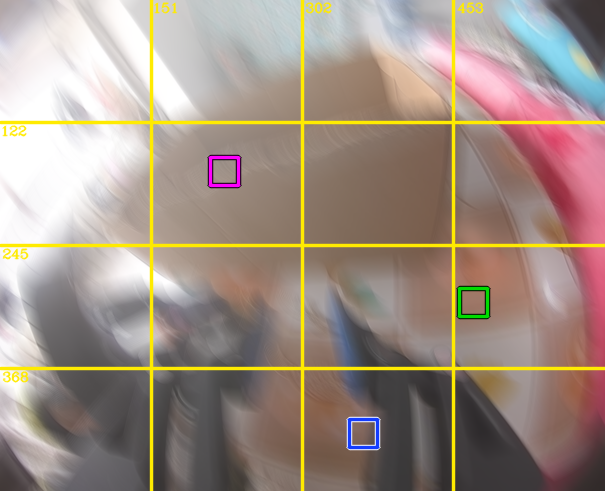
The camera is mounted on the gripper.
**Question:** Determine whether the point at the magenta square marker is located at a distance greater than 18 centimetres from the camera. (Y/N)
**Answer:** N.

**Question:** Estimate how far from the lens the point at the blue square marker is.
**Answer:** It's roughly 10.4 centimetres from the lens.

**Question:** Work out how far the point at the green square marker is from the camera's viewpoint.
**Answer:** Roughly 11.8 centimetres from the viewpoint.

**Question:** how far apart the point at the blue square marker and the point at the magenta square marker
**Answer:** Looks like 16.6 centimetres.

